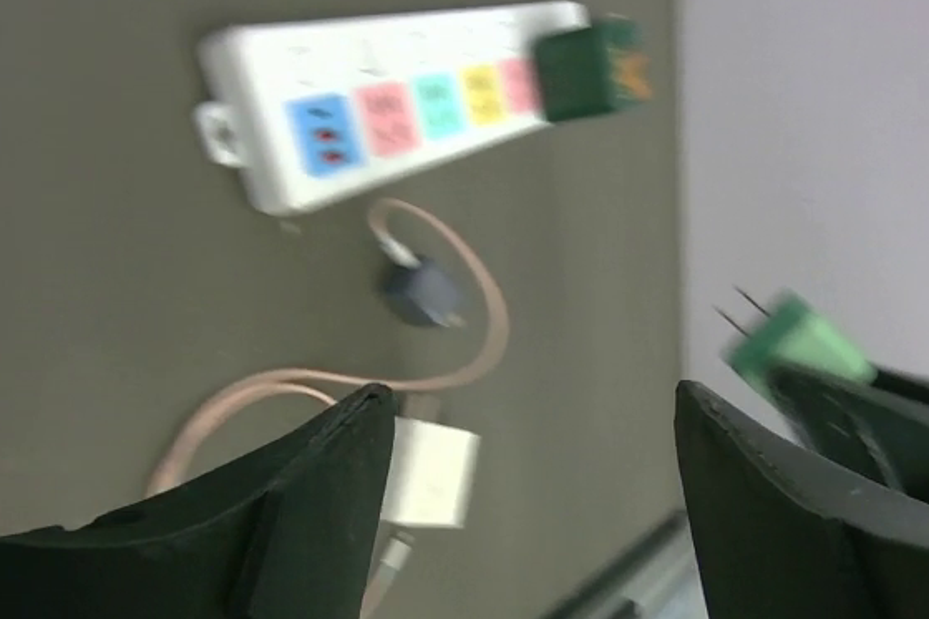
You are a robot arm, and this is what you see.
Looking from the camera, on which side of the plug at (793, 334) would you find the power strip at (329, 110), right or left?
left
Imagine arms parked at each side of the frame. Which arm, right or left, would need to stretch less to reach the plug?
right
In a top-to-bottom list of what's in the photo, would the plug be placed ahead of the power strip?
no
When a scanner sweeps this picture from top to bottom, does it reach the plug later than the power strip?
yes
